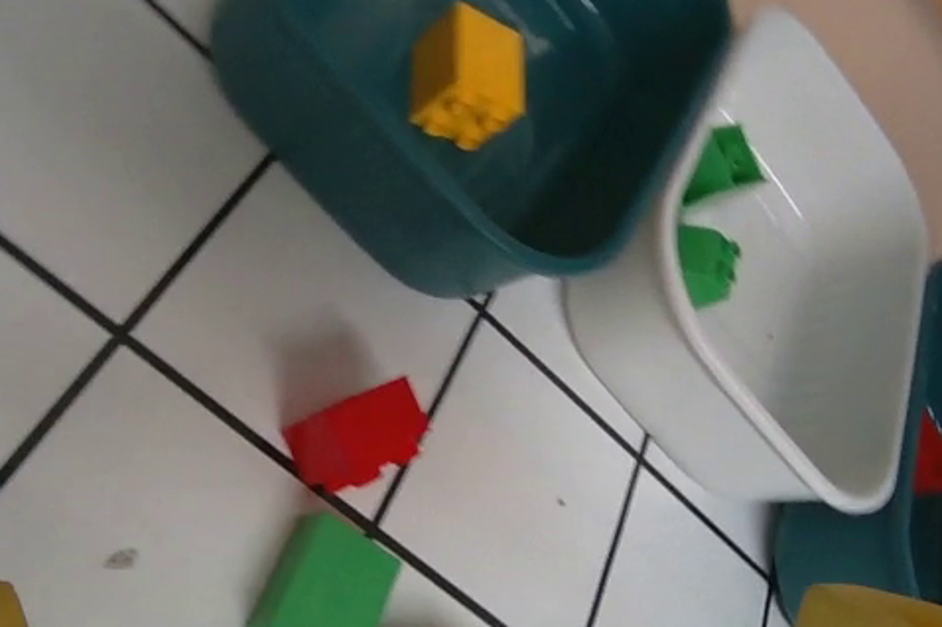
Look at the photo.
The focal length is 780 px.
[request] If a robot misplaced the green lego near (320, 608) onto the yellow lego near (470, 58)'s location, which direction in the image fixes it, left or right?
[reply] left
[request] Where should a robot be, right or left of the white container near (810, 361), to push it away from the side edge of the picture it's nearest?
[reply] right
[request] If the photo is rotated 90 degrees clockwise, which ends up farther left: the yellow lego near (470, 58) or the green lego near (320, 608)?
[reply] the green lego
[request] If you trim the photo inward from its right edge, which gets cut off first, the yellow lego near (470, 58) or the green lego near (320, 608)?
[reply] the yellow lego
